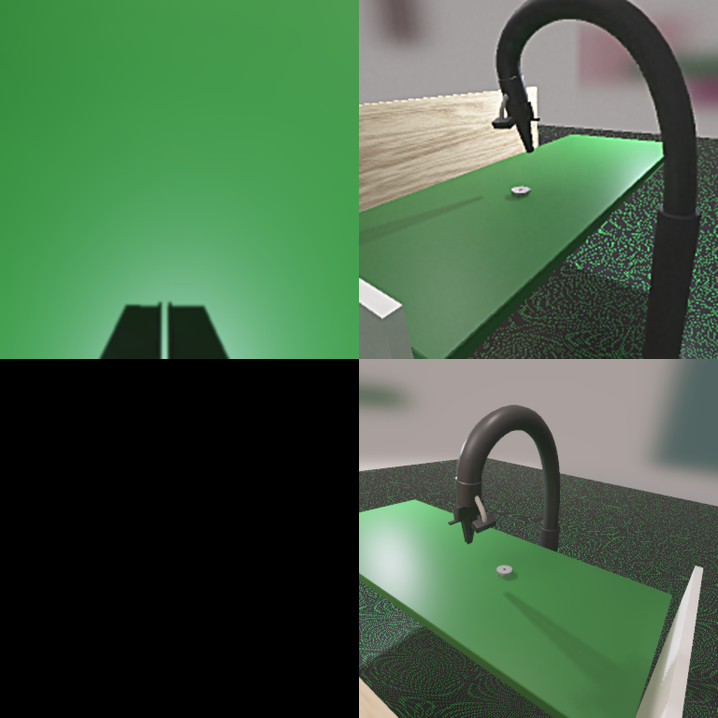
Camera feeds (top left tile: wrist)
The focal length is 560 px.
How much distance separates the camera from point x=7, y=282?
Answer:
0.233m.
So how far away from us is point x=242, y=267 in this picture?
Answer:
0.218m.
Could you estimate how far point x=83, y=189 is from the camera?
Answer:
0.206m.
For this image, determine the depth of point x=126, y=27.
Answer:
0.175m.
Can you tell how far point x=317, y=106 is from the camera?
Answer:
0.183m.
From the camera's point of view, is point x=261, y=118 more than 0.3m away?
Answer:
No.
